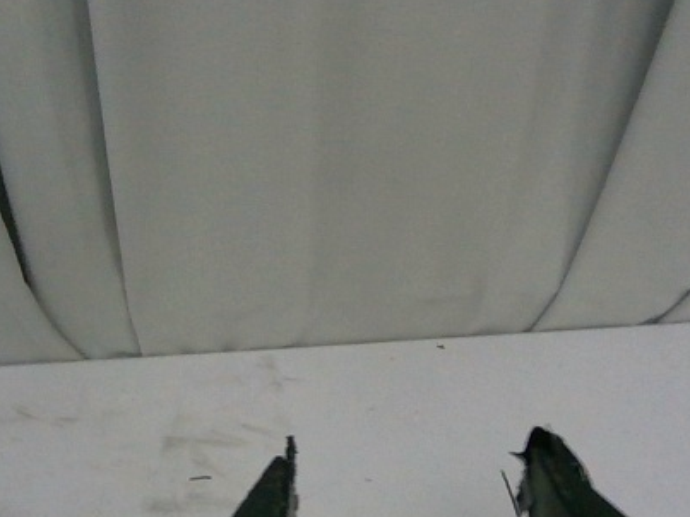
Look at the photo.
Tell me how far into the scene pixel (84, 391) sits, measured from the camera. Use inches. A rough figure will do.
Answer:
The camera is 21 inches from pixel (84, 391).
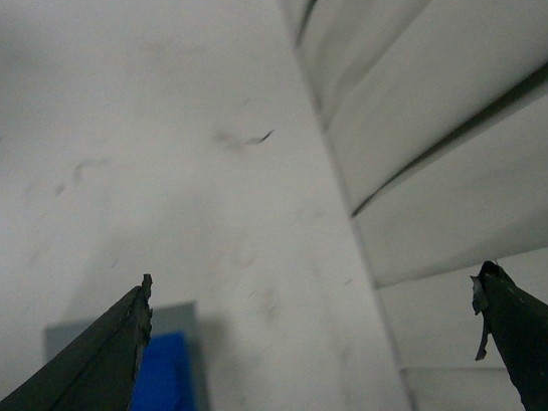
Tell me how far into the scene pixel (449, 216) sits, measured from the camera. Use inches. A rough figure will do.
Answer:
The camera is 12 inches from pixel (449, 216).
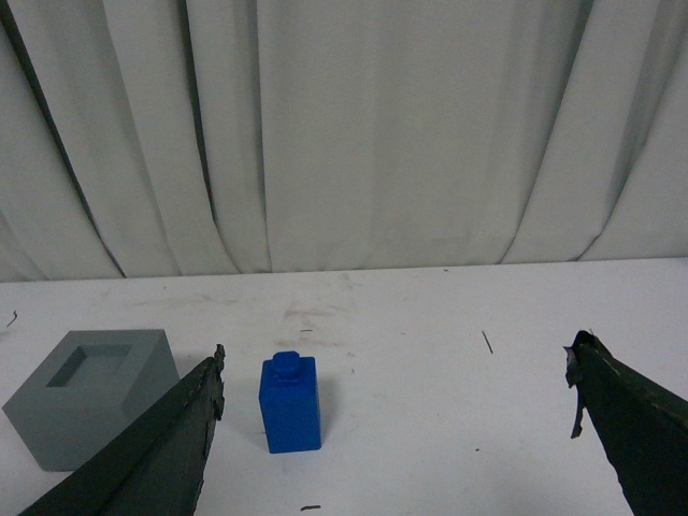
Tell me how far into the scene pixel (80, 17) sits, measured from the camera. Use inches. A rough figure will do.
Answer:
The camera is 16 inches from pixel (80, 17).
